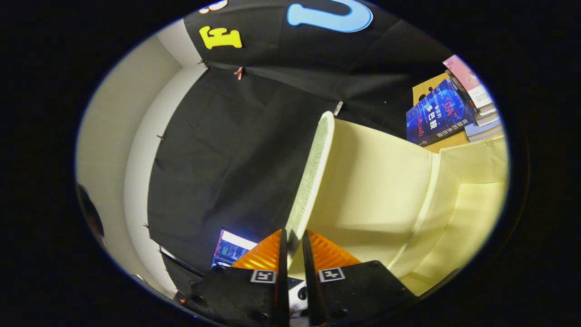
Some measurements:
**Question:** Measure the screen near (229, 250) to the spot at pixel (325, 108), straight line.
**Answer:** 1078 millimeters

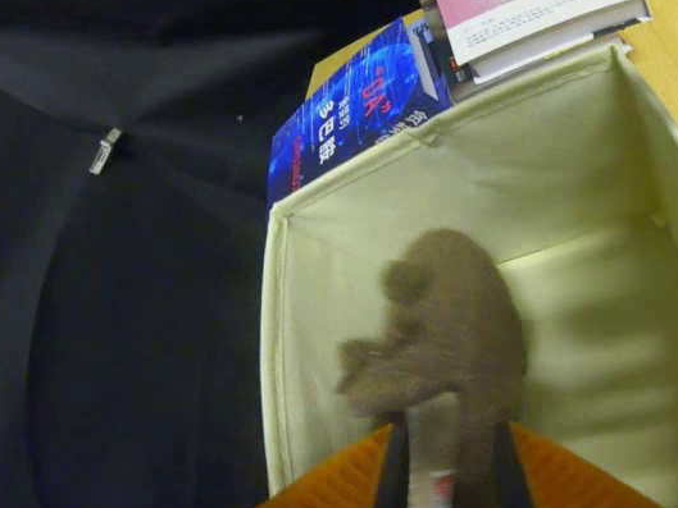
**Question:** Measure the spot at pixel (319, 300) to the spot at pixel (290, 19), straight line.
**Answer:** 665 millimeters

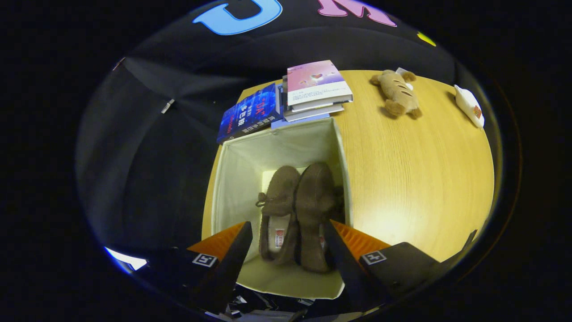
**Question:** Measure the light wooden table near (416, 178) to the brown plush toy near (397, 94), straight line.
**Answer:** 261 millimeters

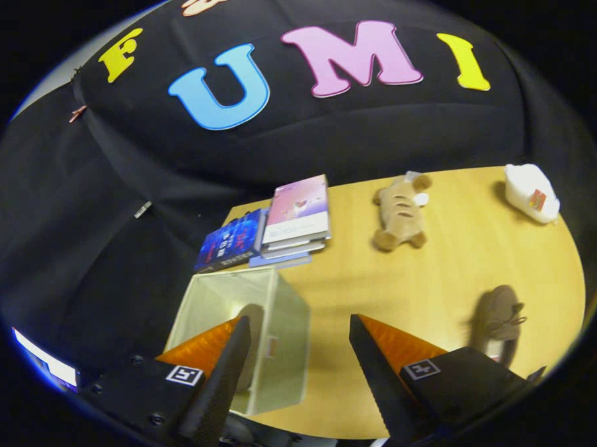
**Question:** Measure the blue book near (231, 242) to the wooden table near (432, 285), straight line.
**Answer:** 541 millimeters

